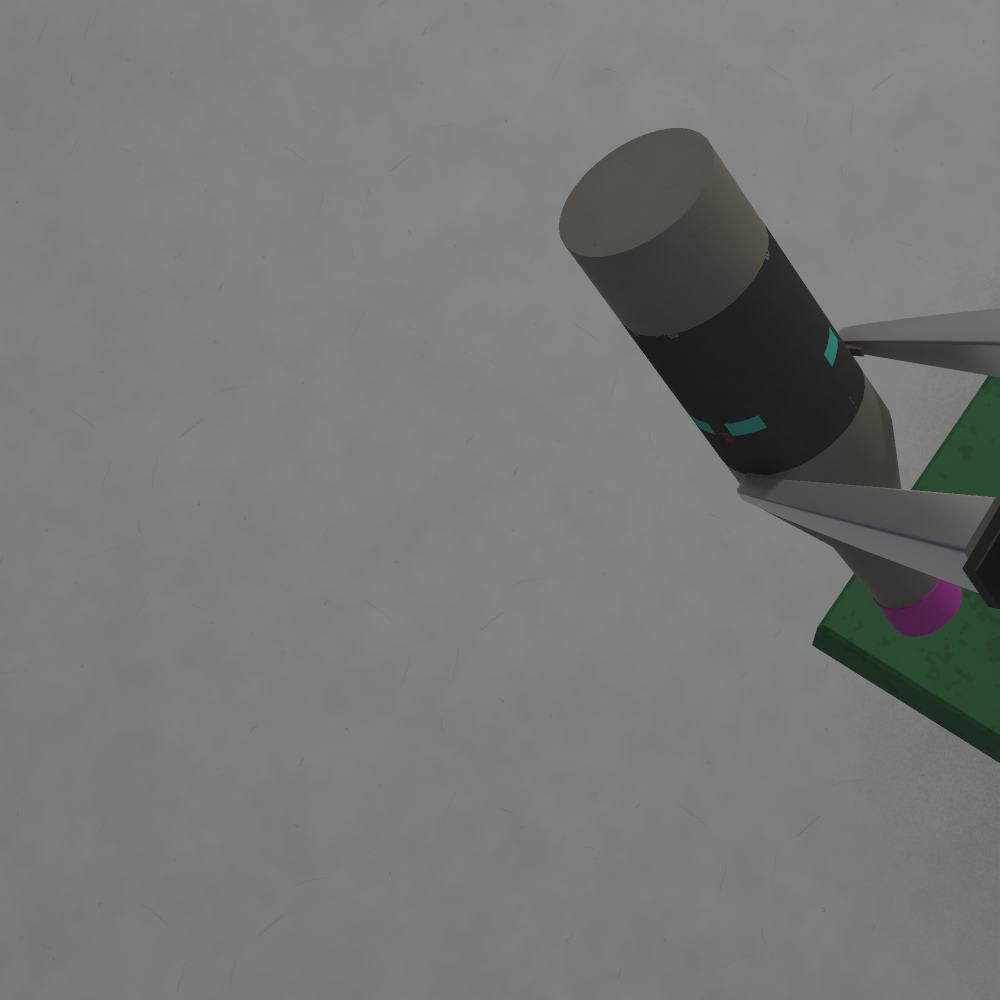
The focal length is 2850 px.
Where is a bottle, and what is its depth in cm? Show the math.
Pixel: (740, 339)
Edge pixels: (609, 153), (833, 483)
Apparent size = √((833 − 609)² + (483 − 153)²) = 399 px
Actual size ≈ 14.3 cm
Distance = focal length × actual size ÷ apparent size = 2850 × 14.3 ÷ 399 = 102.1 cm
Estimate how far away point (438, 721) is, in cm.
220.7
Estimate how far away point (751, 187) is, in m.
2.381
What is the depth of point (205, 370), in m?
2.319
